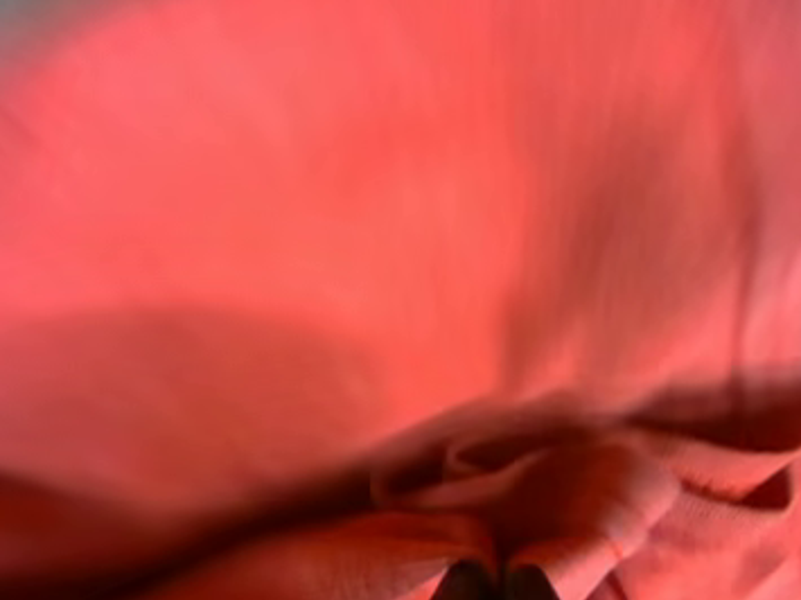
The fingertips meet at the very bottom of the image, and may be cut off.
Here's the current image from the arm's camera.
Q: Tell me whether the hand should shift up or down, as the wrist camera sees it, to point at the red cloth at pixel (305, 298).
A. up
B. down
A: A
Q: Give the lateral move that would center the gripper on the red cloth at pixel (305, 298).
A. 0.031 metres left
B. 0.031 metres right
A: A
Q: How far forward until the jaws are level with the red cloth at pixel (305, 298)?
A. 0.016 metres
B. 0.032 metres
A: B
